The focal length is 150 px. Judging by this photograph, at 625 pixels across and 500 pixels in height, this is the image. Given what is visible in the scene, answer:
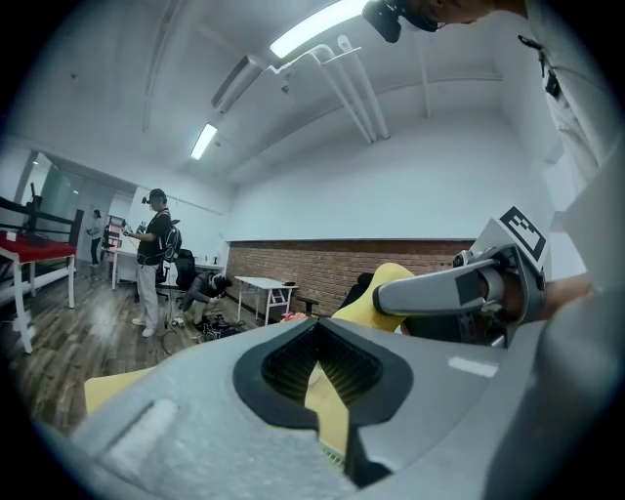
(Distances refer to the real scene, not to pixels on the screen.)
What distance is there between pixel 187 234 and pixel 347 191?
3724 millimetres

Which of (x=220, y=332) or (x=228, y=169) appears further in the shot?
(x=228, y=169)

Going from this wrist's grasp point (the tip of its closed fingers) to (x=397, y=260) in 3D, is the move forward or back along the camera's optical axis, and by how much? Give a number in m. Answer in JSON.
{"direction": "forward", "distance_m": 1.318}

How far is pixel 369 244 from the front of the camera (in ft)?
5.380

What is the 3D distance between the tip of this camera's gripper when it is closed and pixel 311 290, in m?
1.936

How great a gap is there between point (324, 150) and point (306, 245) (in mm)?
1563

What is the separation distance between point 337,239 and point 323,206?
52.3cm

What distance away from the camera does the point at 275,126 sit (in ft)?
6.572

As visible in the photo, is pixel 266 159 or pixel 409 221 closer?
pixel 409 221

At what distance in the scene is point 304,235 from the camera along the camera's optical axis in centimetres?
207.7

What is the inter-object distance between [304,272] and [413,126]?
2.501 m

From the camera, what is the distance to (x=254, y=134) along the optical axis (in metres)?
2.148

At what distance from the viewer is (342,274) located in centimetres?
175.6

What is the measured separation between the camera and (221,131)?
2028 millimetres

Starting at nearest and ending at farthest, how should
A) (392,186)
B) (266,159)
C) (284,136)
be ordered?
(392,186), (284,136), (266,159)

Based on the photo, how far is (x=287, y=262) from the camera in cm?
232.2

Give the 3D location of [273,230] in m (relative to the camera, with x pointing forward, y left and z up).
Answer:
(2.499, 0.718, 0.262)

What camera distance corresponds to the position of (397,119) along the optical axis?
149.7cm

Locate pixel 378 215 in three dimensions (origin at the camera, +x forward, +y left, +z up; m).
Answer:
(1.513, -0.686, 0.334)

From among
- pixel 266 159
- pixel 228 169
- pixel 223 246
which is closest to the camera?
pixel 266 159

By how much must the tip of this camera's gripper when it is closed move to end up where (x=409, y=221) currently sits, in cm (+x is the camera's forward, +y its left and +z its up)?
(120.4, -93.2, 30.0)

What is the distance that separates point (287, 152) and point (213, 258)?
125.24 inches

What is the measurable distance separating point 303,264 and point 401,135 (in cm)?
221.4

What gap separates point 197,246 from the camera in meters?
3.133

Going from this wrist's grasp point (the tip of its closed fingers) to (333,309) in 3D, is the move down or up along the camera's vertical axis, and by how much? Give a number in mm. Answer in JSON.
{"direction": "down", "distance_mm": 726}

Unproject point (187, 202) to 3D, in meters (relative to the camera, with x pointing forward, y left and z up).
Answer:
(2.892, 3.134, 1.070)

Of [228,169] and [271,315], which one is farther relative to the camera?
[228,169]
